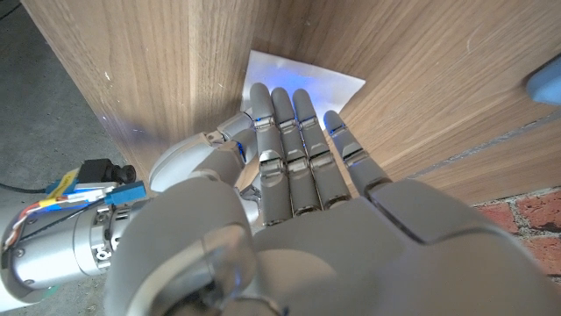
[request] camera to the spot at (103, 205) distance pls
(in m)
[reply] 0.170
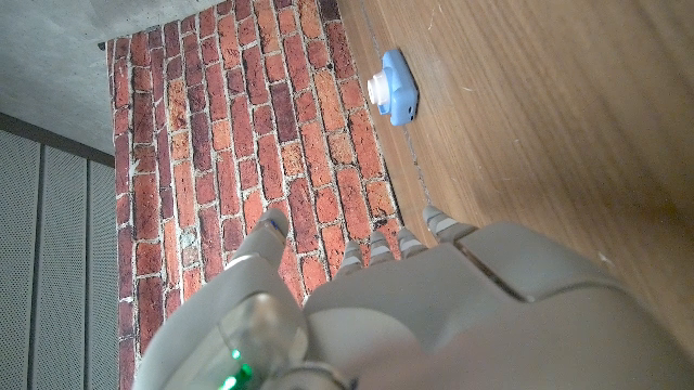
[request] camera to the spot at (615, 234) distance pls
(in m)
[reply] 0.106
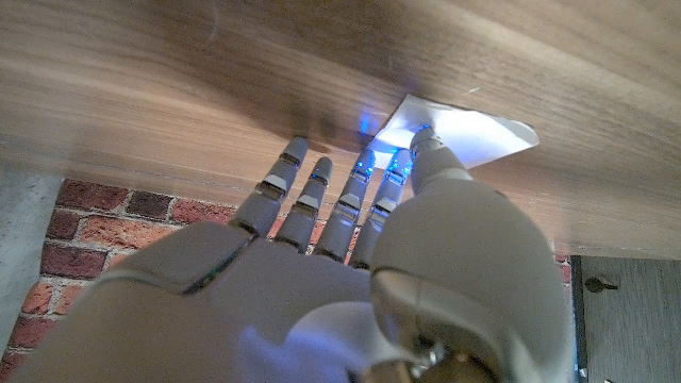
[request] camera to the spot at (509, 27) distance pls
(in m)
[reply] 0.076
